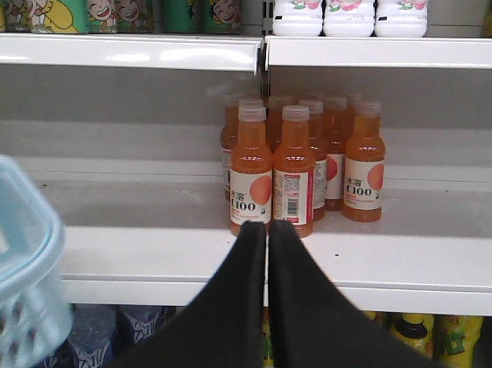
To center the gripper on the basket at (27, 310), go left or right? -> Left
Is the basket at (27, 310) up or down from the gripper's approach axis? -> Down
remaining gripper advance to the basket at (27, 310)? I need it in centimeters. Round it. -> 15 cm
